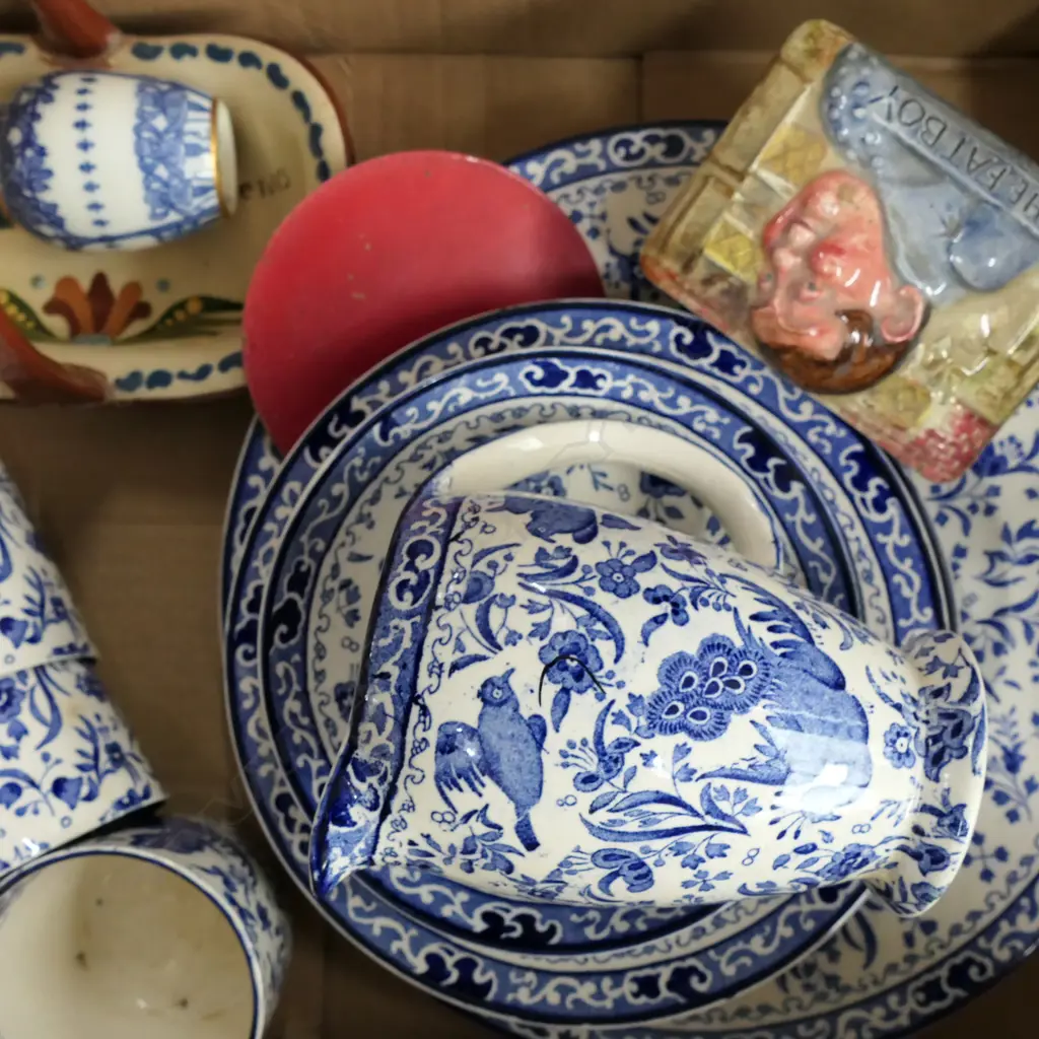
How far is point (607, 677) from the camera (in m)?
0.37
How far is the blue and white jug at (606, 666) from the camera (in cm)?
42.2
